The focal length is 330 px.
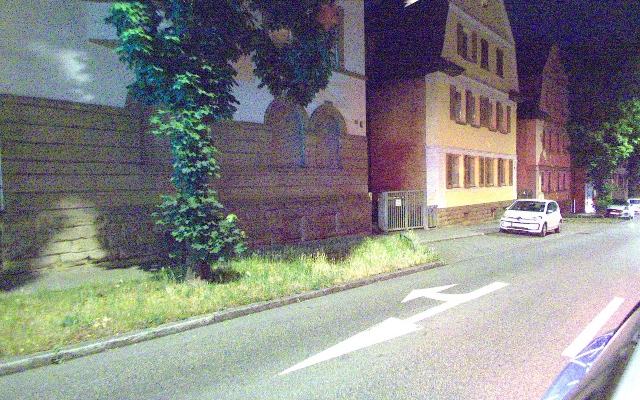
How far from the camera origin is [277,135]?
9.26 metres

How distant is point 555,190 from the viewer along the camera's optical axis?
25739 millimetres

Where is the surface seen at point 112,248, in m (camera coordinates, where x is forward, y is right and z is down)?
(6.53, -4.02, 1.00)

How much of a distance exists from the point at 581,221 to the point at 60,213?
26227mm

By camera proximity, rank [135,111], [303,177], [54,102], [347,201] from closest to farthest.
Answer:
[54,102]
[135,111]
[303,177]
[347,201]

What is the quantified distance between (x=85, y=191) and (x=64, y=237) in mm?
889

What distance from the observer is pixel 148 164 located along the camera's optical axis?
7.09 m

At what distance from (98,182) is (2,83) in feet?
6.75

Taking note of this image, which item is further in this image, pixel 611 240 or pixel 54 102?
pixel 611 240

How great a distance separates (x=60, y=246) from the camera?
6.00 meters

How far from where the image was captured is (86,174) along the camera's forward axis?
20.7 ft

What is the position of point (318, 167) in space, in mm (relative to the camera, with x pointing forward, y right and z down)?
(9960, 83, -830)

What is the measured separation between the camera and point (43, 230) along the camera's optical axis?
230 inches

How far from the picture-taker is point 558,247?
1016 cm

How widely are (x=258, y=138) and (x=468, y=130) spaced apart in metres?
11.9

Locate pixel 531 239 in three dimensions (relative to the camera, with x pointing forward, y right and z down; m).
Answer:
(11.96, 7.80, 1.52)

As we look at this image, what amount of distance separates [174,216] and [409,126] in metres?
13.2

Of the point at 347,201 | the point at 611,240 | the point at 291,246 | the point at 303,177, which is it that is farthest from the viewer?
the point at 611,240

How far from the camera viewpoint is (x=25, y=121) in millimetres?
5726

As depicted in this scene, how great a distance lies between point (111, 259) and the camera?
21.6 feet

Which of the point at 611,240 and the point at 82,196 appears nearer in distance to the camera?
the point at 82,196

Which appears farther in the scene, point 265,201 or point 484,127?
point 484,127

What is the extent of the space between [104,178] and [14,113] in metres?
1.65
